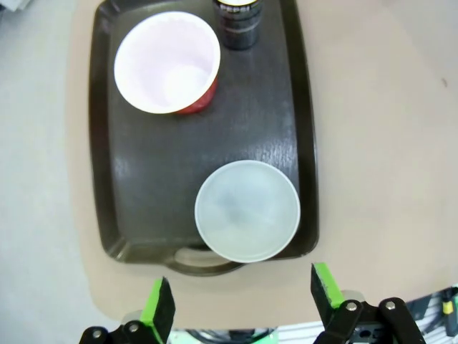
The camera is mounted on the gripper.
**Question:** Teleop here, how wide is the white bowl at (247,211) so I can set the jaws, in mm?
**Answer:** around 133 mm

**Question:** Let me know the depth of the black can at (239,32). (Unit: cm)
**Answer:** around 26.8 cm

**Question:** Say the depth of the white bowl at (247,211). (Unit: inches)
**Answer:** around 12.9 in

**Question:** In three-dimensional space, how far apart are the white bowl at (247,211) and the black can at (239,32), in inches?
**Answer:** around 8.6 in

